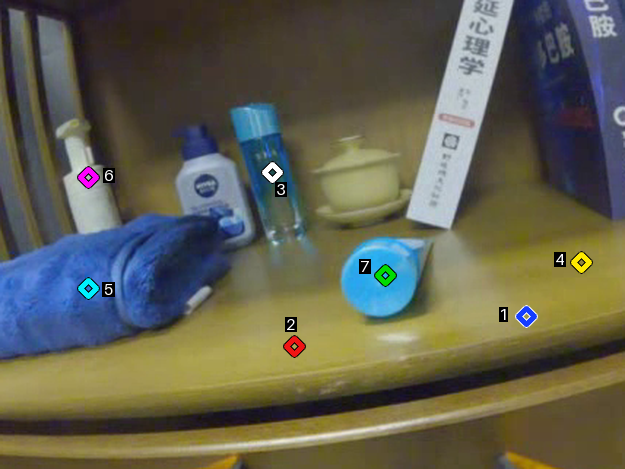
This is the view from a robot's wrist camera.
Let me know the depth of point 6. around 43.0 centimeters
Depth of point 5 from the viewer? around 23.8 centimeters
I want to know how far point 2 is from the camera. around 18.9 centimeters
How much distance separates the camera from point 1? around 16.1 centimeters
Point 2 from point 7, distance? around 5.0 centimeters
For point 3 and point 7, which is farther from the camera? point 3
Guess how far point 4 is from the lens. around 19.8 centimeters
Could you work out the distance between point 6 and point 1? around 41.4 centimeters
